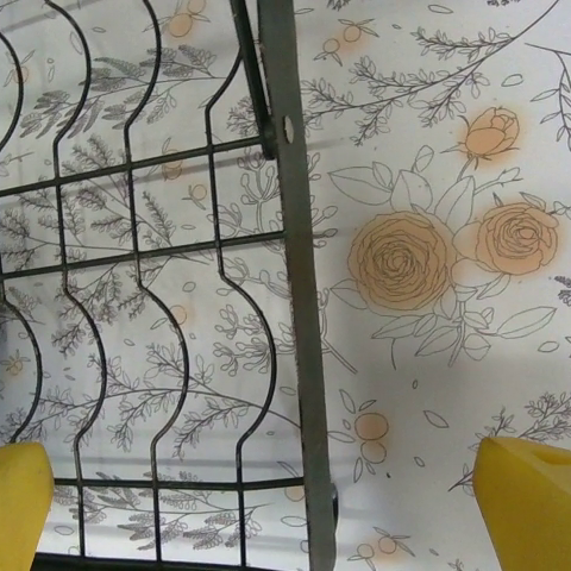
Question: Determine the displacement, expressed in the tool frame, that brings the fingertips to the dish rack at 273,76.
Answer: Right 0.4 centimetres / up 7.0 centimetres / forward 6.8 centimetres.

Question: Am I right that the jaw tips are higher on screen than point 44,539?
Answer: Yep.

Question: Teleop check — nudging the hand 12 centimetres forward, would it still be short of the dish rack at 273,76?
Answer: Nope.

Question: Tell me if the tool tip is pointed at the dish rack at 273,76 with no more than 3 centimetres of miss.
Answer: Nope.

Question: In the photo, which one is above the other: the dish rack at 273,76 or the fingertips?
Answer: The dish rack at 273,76.

